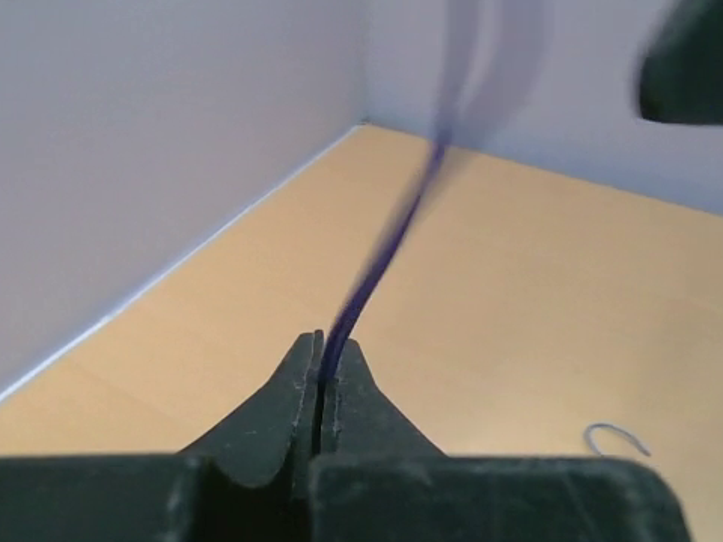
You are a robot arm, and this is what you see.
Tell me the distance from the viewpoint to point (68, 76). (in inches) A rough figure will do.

About 20 inches

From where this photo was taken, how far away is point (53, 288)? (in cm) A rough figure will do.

About 57 centimeters

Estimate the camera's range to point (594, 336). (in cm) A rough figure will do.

About 60 centimeters

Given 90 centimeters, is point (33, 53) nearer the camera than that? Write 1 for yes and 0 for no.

1

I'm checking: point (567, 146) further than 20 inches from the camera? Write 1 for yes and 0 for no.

1

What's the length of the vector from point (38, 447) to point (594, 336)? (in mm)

About 537 millimeters

